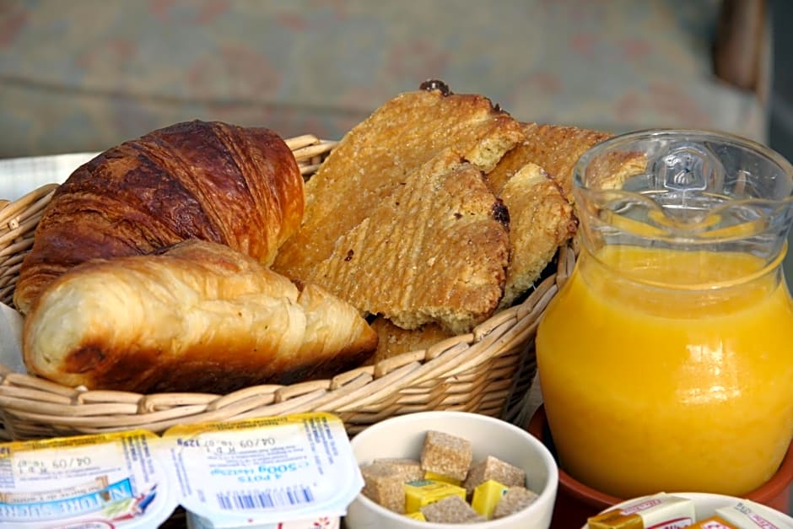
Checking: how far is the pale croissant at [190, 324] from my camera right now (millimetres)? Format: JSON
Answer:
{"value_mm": 584}
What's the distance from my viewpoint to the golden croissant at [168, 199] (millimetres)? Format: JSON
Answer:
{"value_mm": 685}
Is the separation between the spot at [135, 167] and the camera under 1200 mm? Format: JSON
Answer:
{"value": true}
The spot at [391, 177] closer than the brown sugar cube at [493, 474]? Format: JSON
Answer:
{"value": false}
